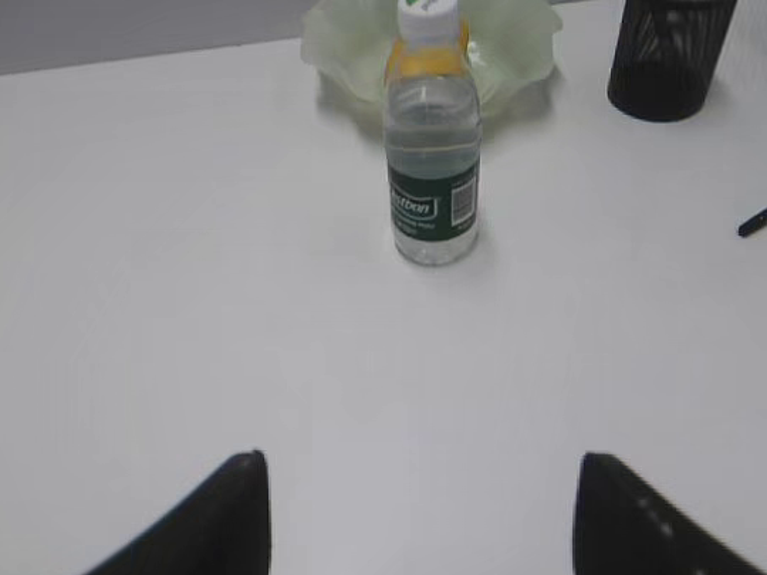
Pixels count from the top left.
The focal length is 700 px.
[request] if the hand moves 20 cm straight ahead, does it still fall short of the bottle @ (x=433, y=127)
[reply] yes
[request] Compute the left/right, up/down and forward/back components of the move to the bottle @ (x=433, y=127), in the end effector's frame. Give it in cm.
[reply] 1.3 to the right, 3.2 up and 30.3 forward
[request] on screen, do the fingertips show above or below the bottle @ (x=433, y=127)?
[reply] below
